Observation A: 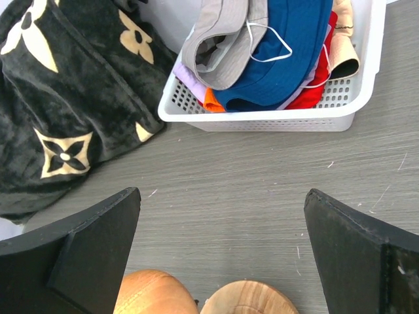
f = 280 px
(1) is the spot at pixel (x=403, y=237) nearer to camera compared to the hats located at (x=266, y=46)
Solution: Yes
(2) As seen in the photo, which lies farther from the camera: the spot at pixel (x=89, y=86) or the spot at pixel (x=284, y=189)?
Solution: The spot at pixel (x=89, y=86), I'd say.
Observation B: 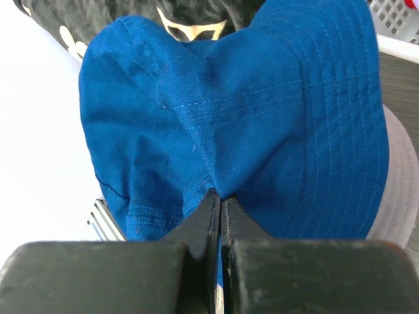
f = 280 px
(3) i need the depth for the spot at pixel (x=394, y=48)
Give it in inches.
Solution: Somewhere near 9.4 inches.
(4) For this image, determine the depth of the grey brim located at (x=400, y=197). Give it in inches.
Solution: About 7.3 inches from the camera.
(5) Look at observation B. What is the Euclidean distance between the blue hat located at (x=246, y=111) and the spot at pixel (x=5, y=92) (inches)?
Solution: approx 28.0 inches
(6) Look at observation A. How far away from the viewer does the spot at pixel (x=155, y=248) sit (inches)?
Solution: Its depth is about 20.1 inches.
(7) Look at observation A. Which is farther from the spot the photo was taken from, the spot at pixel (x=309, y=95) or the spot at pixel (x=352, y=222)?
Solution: The spot at pixel (x=309, y=95) is farther.
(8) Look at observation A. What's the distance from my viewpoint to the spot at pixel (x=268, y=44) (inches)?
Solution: The spot at pixel (x=268, y=44) sits about 17.0 inches away.
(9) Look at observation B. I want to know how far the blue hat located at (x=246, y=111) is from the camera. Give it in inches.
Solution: It's 5.0 inches away.
